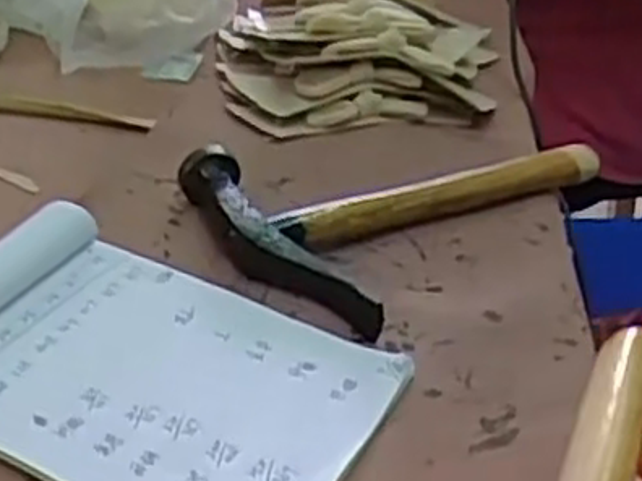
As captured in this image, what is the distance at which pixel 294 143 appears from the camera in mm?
670

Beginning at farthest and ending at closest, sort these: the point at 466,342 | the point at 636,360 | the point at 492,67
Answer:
the point at 492,67
the point at 466,342
the point at 636,360

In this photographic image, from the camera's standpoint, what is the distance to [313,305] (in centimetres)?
52.9

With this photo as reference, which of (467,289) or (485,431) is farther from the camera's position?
(467,289)

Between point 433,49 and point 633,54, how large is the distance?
1.403ft

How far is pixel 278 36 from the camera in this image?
0.716 meters

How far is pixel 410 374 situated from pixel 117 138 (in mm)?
275

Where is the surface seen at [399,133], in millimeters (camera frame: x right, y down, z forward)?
(50, -68, 698)

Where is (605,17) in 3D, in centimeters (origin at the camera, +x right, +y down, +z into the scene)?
(25.7, -20.3, 99.2)

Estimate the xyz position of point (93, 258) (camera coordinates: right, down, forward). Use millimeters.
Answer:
(-115, 9, 547)

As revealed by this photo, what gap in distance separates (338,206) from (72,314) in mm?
151

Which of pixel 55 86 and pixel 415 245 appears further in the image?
pixel 55 86

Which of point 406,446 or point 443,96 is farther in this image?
point 443,96

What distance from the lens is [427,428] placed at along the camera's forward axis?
0.471 m

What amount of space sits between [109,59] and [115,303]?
10.10 inches

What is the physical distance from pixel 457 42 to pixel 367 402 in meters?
0.335

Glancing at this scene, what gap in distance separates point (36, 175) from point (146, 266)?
4.92 inches

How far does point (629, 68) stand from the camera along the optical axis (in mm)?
1080

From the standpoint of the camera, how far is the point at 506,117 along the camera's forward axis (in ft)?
2.339

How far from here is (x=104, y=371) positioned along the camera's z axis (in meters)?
0.474

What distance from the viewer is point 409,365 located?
1.622ft

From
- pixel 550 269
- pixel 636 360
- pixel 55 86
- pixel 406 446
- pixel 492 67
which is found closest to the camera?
pixel 636 360

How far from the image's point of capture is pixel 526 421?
0.483 meters
